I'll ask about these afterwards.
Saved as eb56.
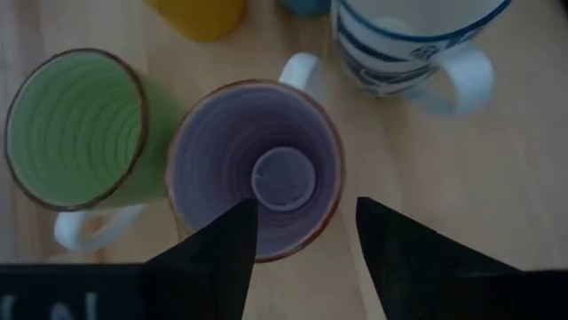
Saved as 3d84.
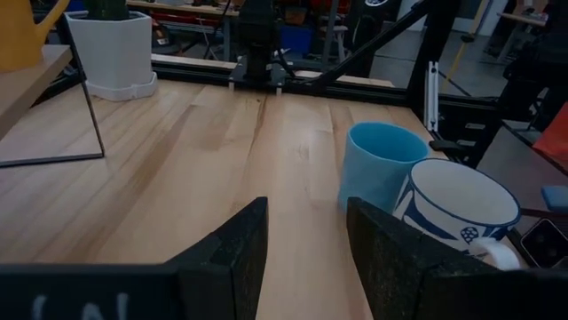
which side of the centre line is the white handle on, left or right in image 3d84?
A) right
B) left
A
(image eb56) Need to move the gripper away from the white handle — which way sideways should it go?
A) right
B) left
A
